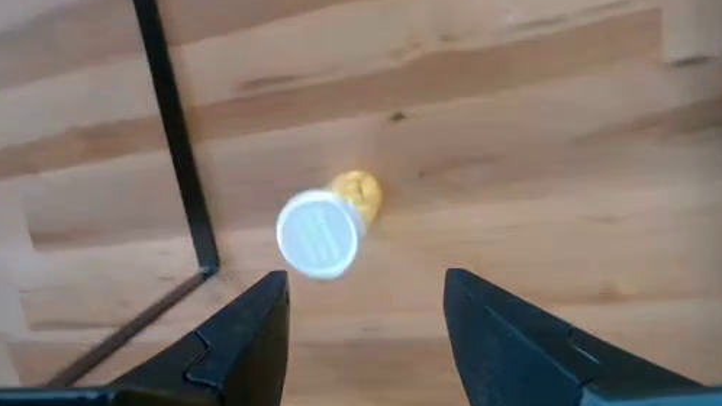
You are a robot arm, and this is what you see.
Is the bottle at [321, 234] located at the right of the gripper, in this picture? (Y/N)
N

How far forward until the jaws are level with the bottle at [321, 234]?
It's 4.2 centimeters.

